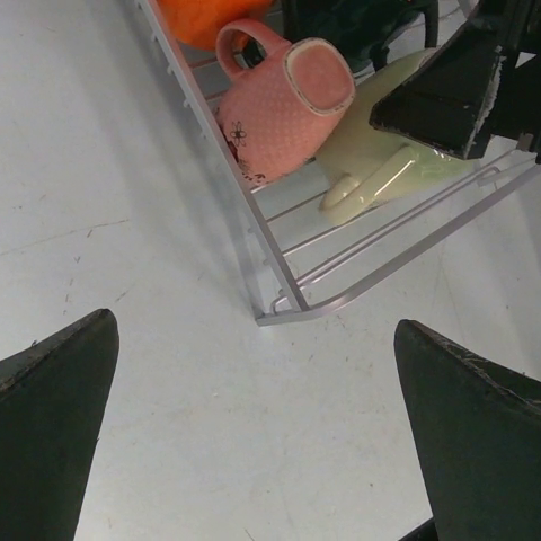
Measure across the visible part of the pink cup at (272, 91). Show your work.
True span ≈ 8.4 cm
Endpoints: (217, 119), (340, 57)
Span in the image = √((340 − 217)² + (119 − 57)²) = 138 px
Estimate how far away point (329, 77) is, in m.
0.266
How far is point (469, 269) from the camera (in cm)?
48.1
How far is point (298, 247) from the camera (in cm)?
39.7
